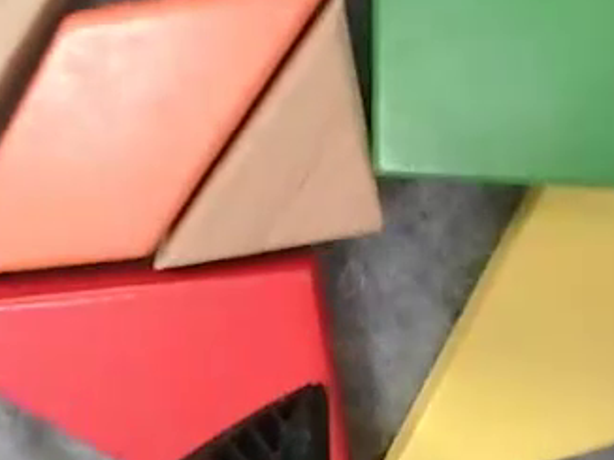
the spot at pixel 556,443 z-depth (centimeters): 14.0
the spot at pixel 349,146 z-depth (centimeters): 12.1
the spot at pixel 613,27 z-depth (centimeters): 10.9
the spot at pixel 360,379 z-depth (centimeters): 14.6
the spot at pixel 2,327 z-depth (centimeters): 13.4
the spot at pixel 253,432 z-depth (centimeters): 11.0
